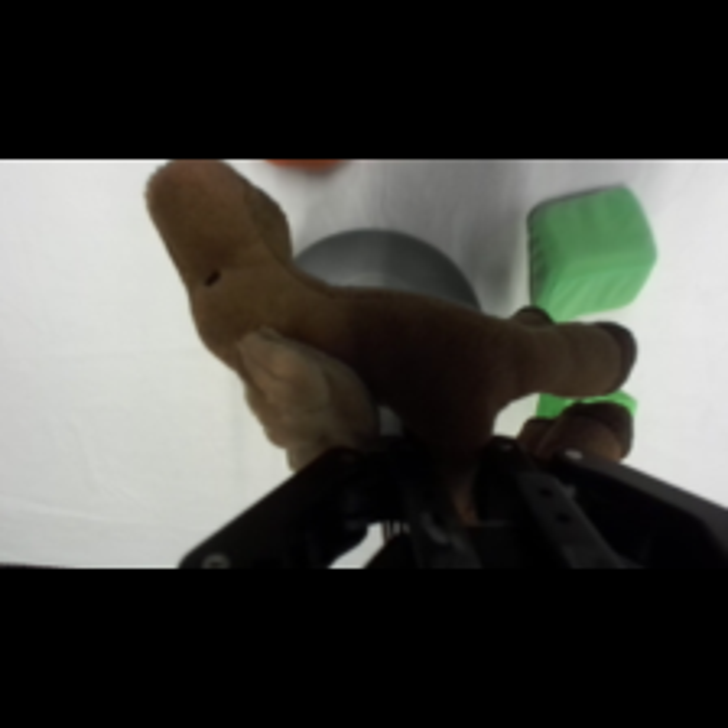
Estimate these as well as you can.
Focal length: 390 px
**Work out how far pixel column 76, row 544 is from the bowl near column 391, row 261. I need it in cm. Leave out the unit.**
50.6

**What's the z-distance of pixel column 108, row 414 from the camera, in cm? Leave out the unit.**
41.4

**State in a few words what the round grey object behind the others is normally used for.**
Holding food or other items

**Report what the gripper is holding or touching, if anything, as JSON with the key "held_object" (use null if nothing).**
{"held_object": "brown plush animal toy"}

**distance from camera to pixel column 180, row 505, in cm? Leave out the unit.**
44.8

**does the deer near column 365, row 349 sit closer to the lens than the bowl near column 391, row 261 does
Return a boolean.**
true

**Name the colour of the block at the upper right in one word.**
Green

